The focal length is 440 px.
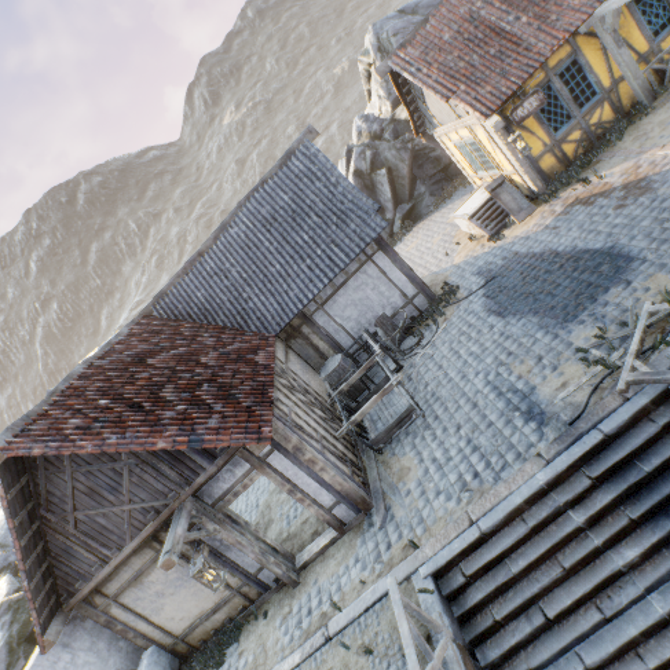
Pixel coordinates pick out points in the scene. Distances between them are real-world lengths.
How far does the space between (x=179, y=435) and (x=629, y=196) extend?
418 inches

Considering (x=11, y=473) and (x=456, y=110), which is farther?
(x=456, y=110)

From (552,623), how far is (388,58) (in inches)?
557

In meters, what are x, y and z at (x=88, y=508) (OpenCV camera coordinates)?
(-4.48, 3.14, 7.78)

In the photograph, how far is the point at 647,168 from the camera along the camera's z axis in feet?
33.7

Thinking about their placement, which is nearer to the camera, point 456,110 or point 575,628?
point 575,628

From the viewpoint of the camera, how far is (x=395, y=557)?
24.7ft

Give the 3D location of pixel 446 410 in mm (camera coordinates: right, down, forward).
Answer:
(2325, 1595, 9352)

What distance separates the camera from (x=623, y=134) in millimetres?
12176

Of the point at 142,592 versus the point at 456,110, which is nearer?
the point at 142,592

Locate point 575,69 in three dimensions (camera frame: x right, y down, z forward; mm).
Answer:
(6384, -7074, 12066)

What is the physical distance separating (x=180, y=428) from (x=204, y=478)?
3.88ft

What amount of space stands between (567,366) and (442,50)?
9.92 meters

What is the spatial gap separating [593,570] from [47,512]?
8.76 meters

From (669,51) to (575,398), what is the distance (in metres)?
11.2

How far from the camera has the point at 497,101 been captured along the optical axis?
11.7 metres

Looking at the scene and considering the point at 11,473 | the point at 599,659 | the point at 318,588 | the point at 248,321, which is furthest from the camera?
the point at 248,321

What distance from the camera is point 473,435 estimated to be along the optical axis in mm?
8248

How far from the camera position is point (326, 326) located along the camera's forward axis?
13.1 metres

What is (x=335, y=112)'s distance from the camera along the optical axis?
2607 inches

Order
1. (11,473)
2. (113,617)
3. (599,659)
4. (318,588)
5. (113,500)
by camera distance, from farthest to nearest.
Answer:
(113,617), (318,588), (113,500), (11,473), (599,659)

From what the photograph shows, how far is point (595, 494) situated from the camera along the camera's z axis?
624 cm

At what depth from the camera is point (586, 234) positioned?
10.2 meters
